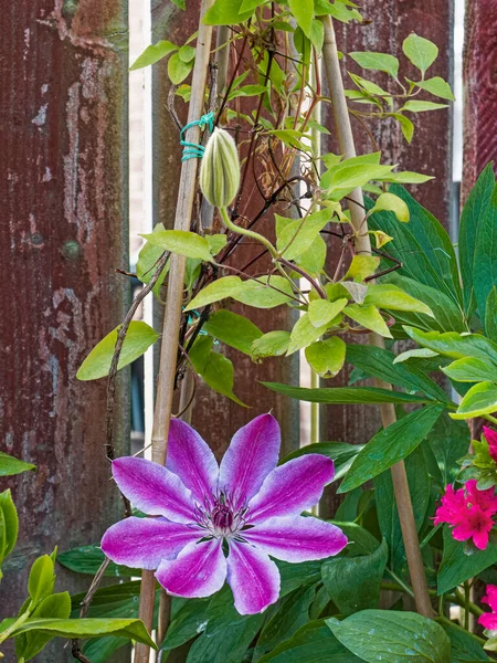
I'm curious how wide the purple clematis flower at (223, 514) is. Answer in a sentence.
I'd say 144mm.
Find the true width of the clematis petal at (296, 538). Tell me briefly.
Around 28mm, I'd say.
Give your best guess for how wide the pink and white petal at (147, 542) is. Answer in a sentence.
I'd put it at 32mm.
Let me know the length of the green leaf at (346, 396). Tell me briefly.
close to 112mm
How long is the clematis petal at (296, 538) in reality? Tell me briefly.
65mm, roughly.
